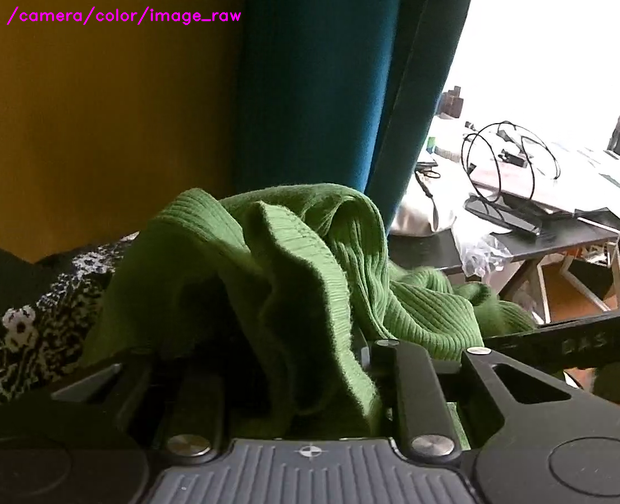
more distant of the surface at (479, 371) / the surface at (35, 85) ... the surface at (35, 85)
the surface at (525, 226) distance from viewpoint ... 758 mm
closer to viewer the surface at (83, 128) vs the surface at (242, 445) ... the surface at (242, 445)
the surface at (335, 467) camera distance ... 58 mm
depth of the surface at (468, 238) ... 667 mm
